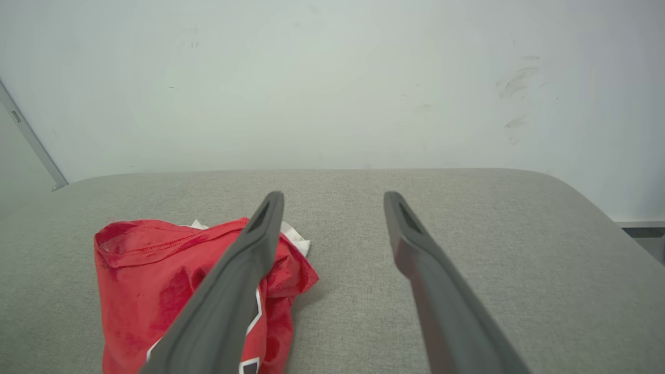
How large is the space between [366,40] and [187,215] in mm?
500

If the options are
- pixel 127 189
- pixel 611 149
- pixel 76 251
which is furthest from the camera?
pixel 611 149

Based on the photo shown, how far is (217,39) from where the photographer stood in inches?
23.26

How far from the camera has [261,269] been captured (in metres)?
0.08

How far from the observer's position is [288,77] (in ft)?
2.00

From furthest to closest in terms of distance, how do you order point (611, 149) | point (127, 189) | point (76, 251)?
point (611, 149) → point (127, 189) → point (76, 251)

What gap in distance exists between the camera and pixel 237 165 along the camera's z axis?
760 millimetres

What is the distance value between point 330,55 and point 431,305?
60.6 centimetres

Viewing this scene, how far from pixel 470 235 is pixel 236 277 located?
0.32 m

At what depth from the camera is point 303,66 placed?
0.59 meters

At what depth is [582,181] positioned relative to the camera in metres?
0.64

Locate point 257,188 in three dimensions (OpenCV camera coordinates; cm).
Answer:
(-13.4, 0.7, 45.7)

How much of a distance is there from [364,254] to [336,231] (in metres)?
0.05

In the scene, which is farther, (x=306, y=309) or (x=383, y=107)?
(x=383, y=107)

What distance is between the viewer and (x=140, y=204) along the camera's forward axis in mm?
444

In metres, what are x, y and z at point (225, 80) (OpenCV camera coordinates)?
(-0.269, -0.263, 0.636)

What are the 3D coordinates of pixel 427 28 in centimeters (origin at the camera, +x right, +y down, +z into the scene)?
(20.3, -32.8, 52.4)

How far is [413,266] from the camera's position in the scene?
7.8 cm

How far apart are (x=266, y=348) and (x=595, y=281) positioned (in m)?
0.33

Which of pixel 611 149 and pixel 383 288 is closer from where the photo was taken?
pixel 383 288

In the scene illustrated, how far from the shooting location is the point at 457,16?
0.51 metres

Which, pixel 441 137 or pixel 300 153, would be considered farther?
pixel 300 153

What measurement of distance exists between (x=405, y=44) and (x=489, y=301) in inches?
20.36
